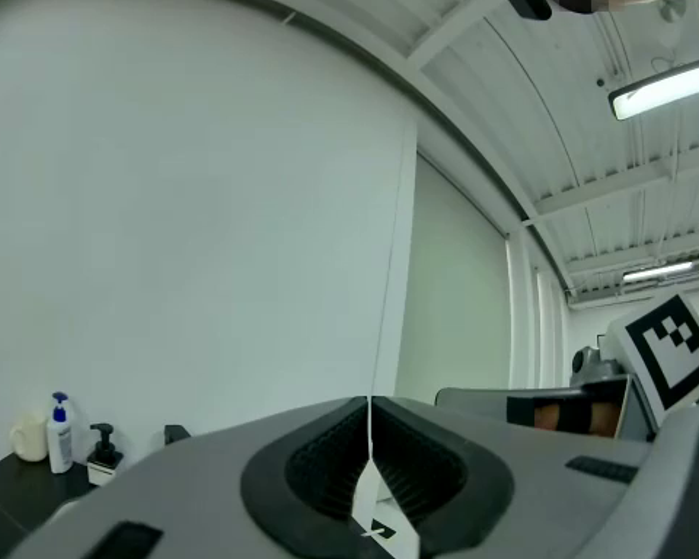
Can you see whether the point at (475, 121) or the point at (360, 242) is farther from the camera? point at (475, 121)
Which is the closer of the two, the point at (439, 364) or the point at (462, 162)? point at (439, 364)
Camera distance of the point at (527, 192) (centimetres)? Leave out the unit. 178
The point at (488, 307) — depth (centimetres)? Leave out the unit. 147
What is the true 3D distance from the point at (450, 248) to the point at (527, 192) (centimetres)? Leave out the unit. 144
What's the distance from my viewpoint to the point at (450, 248) (centimetres)? Leave out the unit. 133
